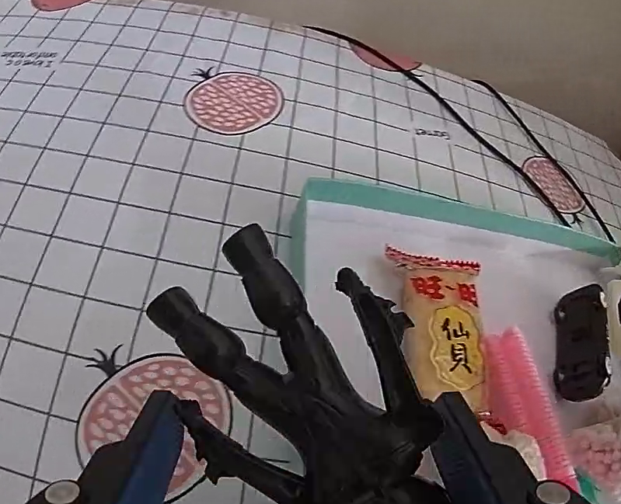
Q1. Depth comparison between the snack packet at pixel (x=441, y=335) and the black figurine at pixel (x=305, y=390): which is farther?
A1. The snack packet.

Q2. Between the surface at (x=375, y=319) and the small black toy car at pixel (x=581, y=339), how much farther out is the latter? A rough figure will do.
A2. 5 inches.

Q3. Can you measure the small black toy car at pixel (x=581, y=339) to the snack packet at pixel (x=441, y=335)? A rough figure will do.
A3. 4 inches.

